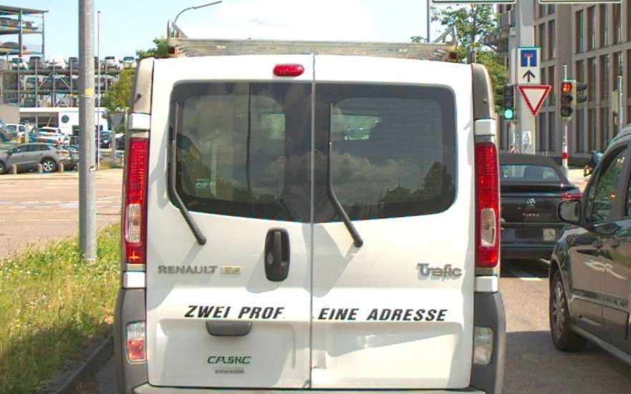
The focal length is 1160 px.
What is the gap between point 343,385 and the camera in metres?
5.23

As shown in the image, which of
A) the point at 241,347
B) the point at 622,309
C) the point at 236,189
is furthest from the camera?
the point at 622,309

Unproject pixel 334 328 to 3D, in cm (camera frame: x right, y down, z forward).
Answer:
(8, 56, 522)

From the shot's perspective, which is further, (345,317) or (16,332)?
(16,332)

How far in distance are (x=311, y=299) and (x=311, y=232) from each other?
0.96ft

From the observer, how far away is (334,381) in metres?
5.24

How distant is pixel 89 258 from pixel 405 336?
8310 mm

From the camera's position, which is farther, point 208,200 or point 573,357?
point 573,357

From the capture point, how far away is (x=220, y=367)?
5276 millimetres

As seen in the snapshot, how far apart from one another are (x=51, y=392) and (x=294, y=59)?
232 centimetres

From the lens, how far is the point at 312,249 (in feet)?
17.0

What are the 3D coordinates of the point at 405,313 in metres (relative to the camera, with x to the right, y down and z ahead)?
(0.40, 0.50, 5.23)

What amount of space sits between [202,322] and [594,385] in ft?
11.7

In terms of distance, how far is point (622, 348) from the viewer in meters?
7.64

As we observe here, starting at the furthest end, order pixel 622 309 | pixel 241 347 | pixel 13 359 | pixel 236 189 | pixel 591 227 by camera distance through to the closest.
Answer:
pixel 591 227, pixel 622 309, pixel 13 359, pixel 236 189, pixel 241 347

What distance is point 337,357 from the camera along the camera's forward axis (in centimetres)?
523

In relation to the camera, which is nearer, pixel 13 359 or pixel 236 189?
pixel 236 189

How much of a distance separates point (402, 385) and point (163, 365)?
108 centimetres

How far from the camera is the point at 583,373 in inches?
325

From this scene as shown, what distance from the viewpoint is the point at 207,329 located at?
17.2ft

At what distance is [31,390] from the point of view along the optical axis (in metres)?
6.58

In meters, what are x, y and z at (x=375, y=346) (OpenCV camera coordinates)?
(0.27, 0.65, 5.28)

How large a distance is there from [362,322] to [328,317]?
178 millimetres
